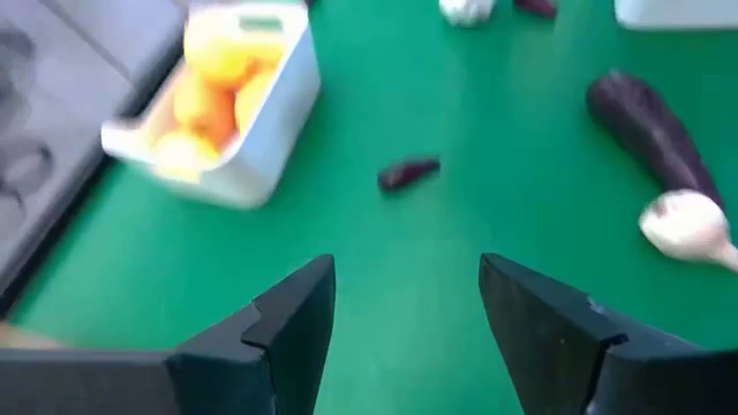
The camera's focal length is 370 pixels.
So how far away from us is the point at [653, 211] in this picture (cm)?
27.0 cm
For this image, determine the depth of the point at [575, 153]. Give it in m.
0.332 m
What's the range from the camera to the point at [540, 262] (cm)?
29.2 cm
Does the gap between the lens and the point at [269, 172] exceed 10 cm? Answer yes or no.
yes
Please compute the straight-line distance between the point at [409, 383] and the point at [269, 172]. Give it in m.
0.215 m
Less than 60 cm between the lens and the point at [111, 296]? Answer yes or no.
yes
